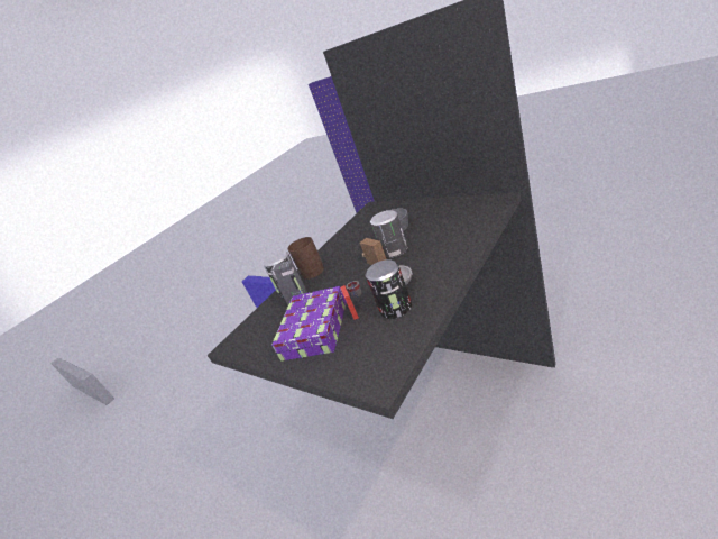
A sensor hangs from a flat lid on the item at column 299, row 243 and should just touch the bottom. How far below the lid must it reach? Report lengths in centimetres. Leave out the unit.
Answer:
9.0
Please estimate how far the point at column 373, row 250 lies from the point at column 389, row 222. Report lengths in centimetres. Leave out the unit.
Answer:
8.4
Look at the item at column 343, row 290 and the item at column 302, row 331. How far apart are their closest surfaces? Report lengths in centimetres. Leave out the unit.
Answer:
1.4
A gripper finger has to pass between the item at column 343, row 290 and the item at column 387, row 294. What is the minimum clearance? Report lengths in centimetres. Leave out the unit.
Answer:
5.1
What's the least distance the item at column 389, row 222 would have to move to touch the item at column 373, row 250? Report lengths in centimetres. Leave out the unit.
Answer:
1.3
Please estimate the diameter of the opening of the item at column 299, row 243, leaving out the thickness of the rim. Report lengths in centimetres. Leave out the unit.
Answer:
7.2
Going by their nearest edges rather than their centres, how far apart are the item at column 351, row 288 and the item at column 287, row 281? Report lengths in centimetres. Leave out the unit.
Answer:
12.0
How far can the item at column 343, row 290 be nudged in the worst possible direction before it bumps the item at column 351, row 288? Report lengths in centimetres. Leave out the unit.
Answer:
3.9
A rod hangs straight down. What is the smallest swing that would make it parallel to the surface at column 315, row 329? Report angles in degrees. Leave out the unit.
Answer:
90
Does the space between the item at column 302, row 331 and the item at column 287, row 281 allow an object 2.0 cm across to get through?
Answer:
yep
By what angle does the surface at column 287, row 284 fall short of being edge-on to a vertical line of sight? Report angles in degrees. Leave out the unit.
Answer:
0
